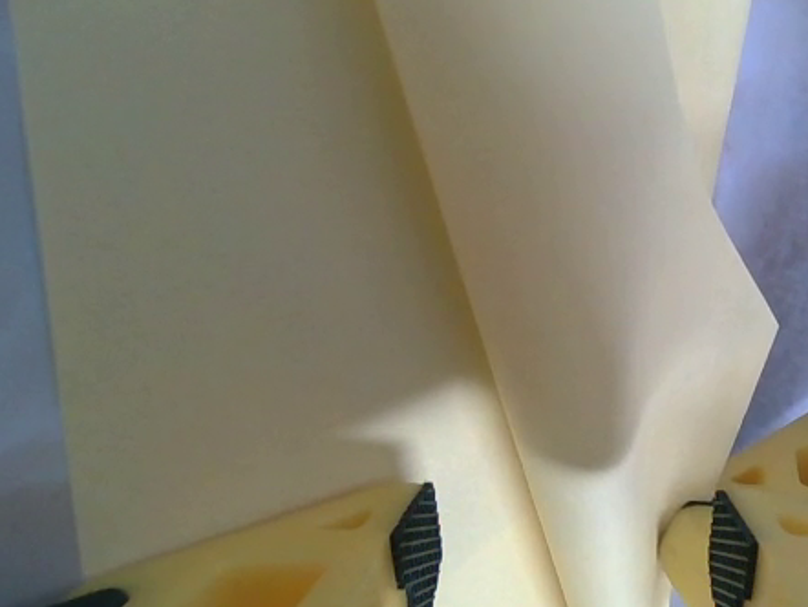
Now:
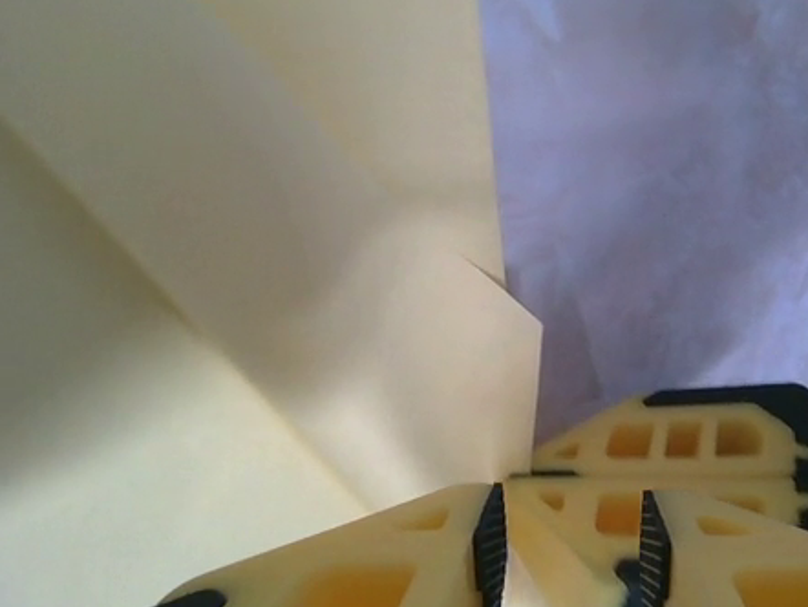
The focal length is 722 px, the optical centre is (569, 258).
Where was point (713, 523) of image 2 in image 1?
on the gripper
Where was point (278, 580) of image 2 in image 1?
on the gripper
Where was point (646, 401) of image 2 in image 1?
moved
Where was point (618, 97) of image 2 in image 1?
out of view
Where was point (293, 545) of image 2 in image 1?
on the gripper
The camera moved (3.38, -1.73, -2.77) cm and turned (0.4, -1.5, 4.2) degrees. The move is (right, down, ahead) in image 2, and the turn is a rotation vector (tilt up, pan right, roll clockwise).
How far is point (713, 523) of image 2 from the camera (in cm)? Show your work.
In image 1: it moves with the camera, so can't triangulate
Estimated depth ≈ 8.0 cm
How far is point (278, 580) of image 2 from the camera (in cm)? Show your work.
In image 1: it moves with the camera, so can't triangulate
Estimated depth ≈ 6.6 cm
